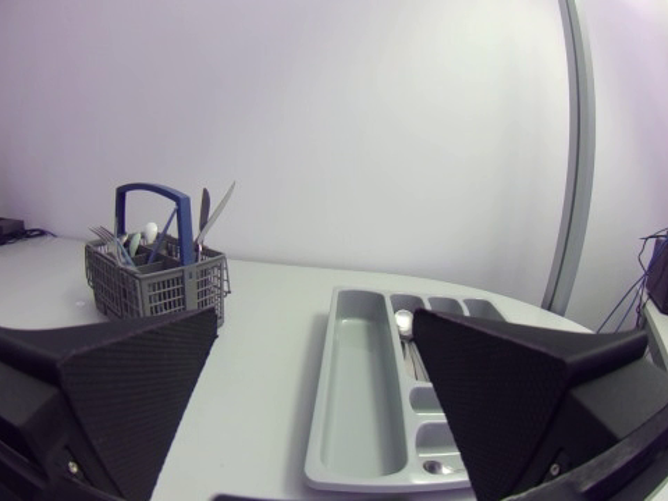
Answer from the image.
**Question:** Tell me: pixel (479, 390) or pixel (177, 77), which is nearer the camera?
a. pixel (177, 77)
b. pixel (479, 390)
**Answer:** b

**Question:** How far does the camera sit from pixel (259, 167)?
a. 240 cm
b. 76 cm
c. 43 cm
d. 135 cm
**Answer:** b

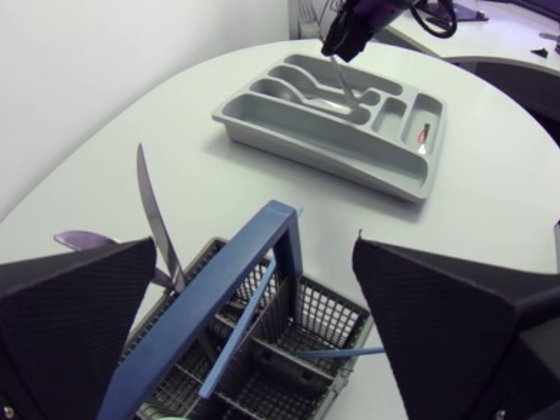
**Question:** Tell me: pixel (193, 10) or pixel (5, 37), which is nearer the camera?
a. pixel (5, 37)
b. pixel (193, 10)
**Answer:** a

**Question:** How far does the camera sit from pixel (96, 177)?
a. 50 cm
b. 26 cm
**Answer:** a

